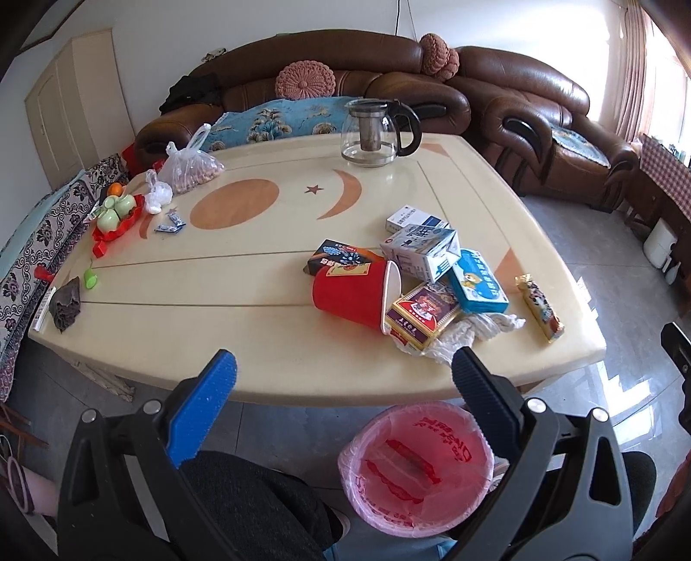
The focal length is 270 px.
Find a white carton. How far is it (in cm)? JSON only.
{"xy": [421, 250], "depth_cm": 29.1}
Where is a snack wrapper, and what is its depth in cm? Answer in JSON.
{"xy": [539, 307], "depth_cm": 27.6}
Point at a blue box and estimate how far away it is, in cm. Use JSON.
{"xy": [477, 282], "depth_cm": 29.0}
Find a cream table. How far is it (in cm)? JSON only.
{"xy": [241, 275], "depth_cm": 37.1}
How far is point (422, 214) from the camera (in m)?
0.41
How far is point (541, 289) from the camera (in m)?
0.32
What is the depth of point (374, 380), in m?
0.26
